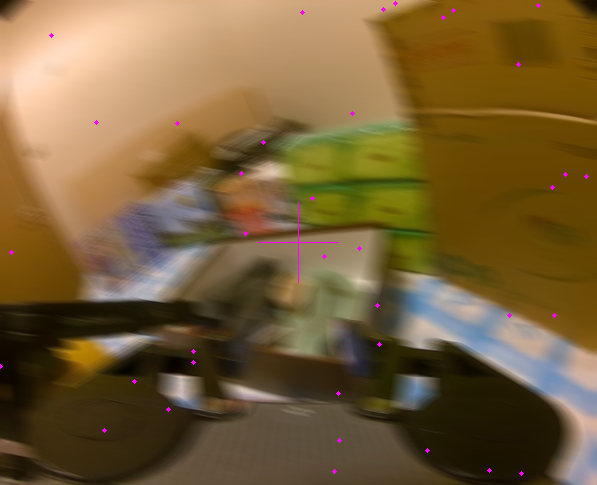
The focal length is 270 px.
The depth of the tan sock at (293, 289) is 44 cm.
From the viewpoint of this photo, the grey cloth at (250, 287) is 48 cm away.
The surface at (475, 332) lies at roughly 31 cm from the camera.
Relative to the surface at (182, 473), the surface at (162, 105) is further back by 136 cm.
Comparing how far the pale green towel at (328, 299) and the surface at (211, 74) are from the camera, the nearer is the pale green towel at (328, 299).
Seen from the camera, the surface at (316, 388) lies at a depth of 28 cm.
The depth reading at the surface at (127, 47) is 113 cm.
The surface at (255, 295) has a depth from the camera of 46 cm.
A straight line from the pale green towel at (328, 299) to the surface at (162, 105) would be 166 cm long.
